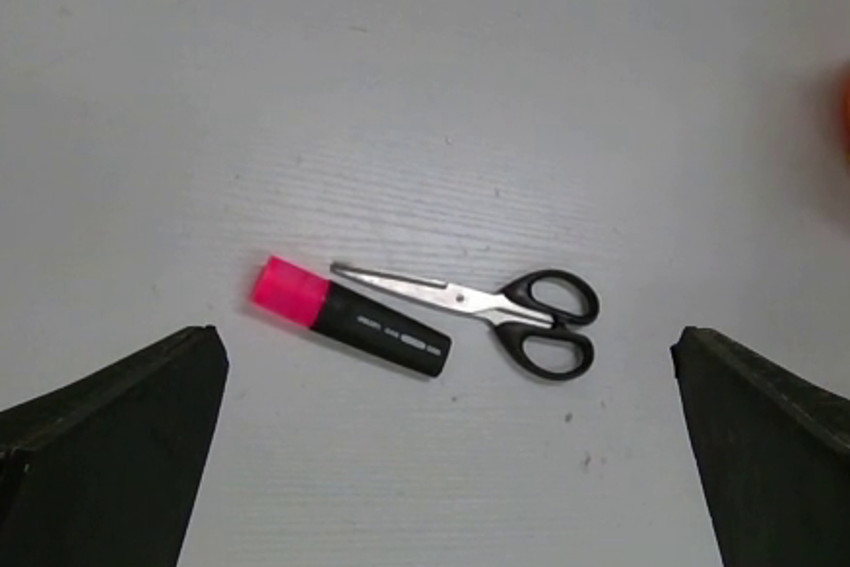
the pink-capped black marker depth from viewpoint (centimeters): 37.5
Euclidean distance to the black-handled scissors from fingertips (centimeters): 28.4
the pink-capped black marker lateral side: left
